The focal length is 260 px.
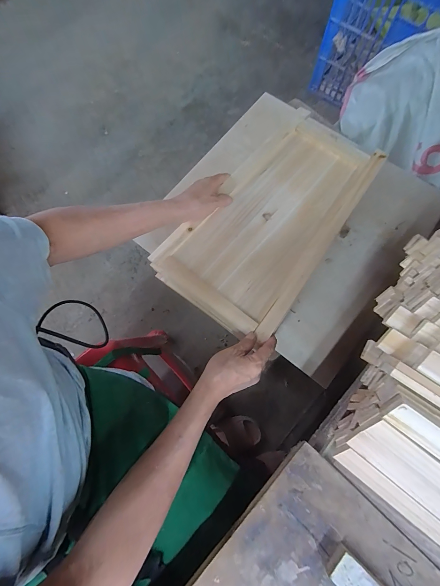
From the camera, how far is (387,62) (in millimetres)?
801

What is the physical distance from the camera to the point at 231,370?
36.4 cm

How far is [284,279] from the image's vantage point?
466 millimetres

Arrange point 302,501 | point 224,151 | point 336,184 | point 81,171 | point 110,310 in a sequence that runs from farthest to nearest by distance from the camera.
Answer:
point 81,171 → point 110,310 → point 224,151 → point 336,184 → point 302,501

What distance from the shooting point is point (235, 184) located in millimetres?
516

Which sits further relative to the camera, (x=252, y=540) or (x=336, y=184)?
(x=336, y=184)

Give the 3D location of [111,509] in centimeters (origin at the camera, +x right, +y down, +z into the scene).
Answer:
(-11.4, 22.7, 27.6)

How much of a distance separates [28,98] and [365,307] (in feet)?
6.046

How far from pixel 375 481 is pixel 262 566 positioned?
0.513 feet

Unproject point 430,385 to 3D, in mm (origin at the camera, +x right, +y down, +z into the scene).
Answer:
(216, 95, 270)

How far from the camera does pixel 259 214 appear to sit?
1.649 ft

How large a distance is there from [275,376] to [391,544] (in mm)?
696

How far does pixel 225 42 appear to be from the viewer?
55.46 inches

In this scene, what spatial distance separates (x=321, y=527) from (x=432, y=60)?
1109 millimetres

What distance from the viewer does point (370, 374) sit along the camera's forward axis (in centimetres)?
34.7

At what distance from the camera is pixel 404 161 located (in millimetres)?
748

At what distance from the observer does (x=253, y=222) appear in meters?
0.500

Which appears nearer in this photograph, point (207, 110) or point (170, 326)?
point (170, 326)

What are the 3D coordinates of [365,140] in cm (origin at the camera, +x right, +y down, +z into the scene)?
(42.3, -44.4, 76.7)

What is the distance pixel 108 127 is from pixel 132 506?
1523 millimetres

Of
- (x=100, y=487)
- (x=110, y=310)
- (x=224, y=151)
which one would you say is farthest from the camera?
(x=110, y=310)

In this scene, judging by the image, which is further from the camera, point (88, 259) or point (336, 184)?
point (88, 259)

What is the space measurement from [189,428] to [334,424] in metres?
0.190
